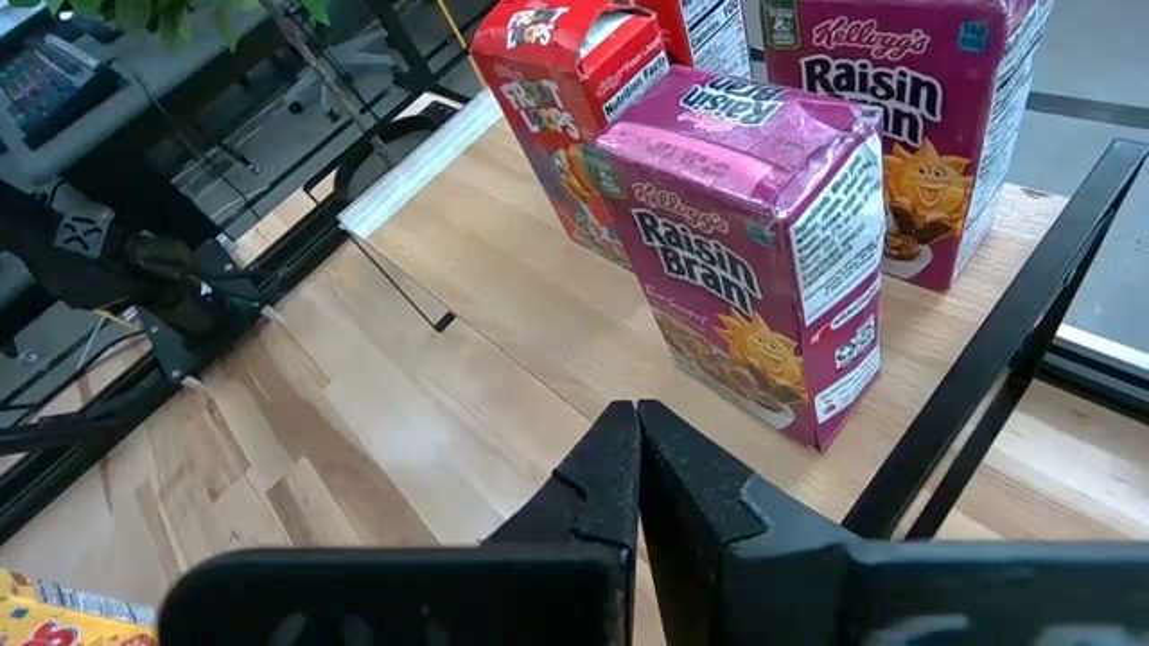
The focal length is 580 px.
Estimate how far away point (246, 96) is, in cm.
335.5
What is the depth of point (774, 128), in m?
0.142
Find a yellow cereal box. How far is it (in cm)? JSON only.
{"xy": [54, 616], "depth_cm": 37.7}
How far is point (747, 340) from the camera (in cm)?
18.6
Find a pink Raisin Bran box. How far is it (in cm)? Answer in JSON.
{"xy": [736, 164], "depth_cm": 14.0}
